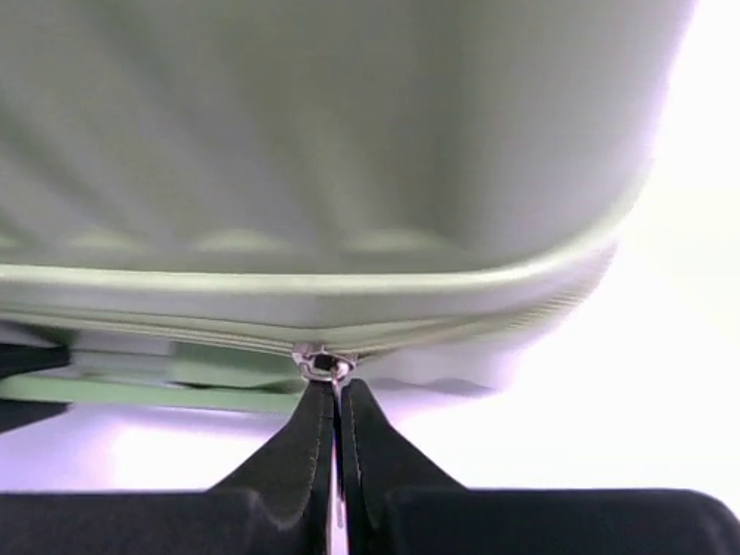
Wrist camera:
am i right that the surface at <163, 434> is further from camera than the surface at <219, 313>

yes

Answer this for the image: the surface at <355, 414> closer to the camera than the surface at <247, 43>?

no

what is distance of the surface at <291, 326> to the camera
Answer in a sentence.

The surface at <291, 326> sits about 131 millimeters away.

